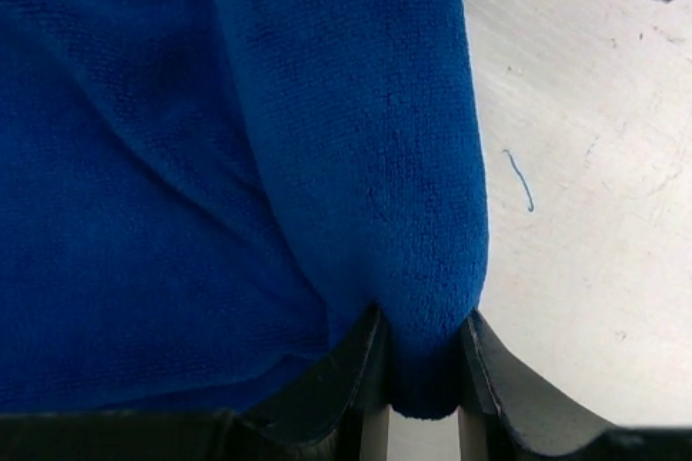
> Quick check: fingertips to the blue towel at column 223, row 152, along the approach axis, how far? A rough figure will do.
Still 4 cm.
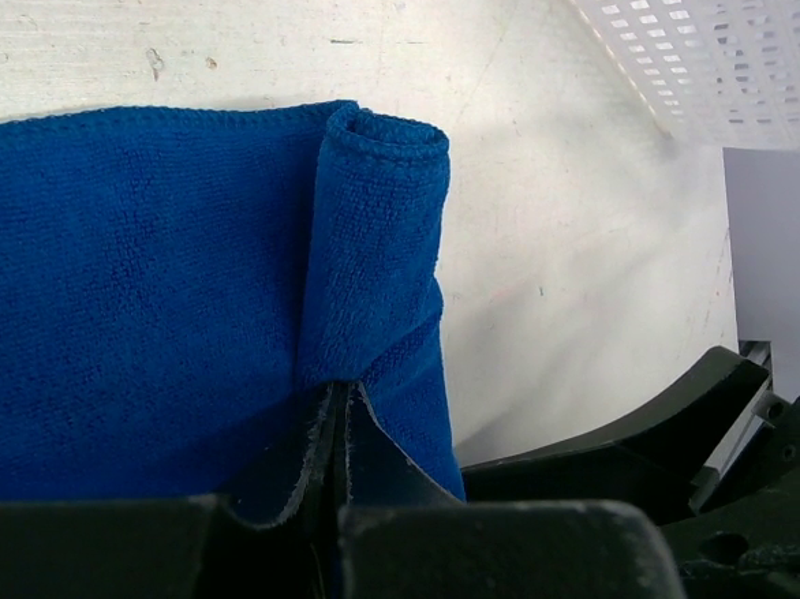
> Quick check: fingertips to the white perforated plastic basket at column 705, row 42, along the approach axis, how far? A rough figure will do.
Still 17 cm.
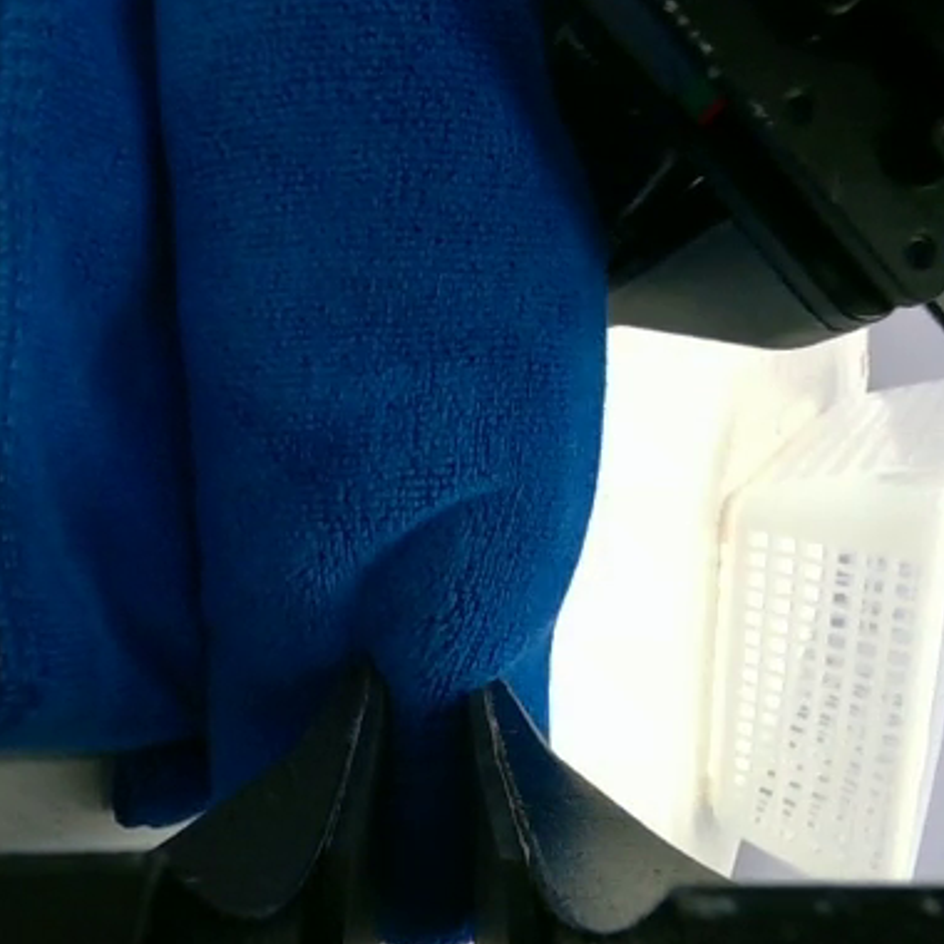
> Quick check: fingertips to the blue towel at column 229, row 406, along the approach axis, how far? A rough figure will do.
Still 2 cm.
